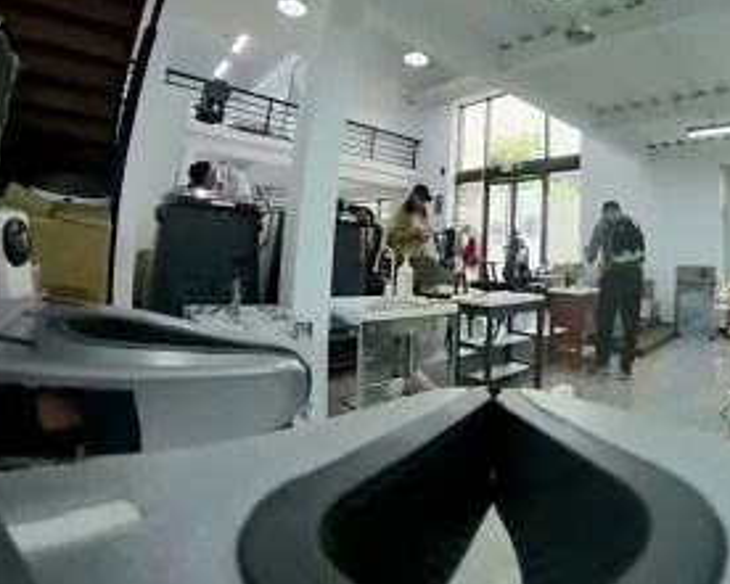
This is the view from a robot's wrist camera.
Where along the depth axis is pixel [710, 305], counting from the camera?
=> 3965 mm
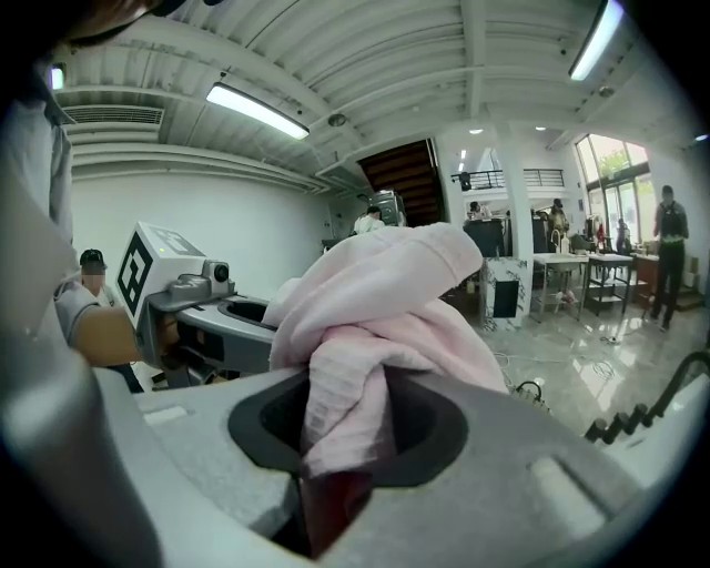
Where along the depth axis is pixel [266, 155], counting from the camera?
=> 2202 mm
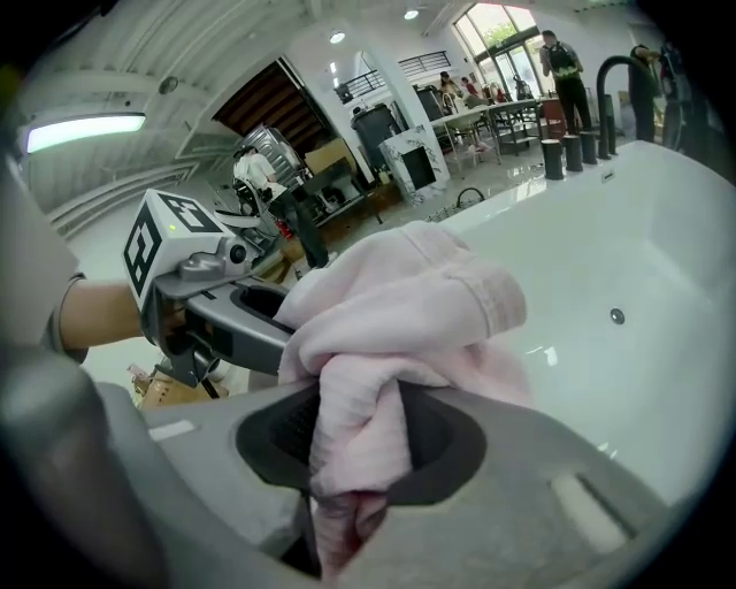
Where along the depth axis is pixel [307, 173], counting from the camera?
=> 1922 mm
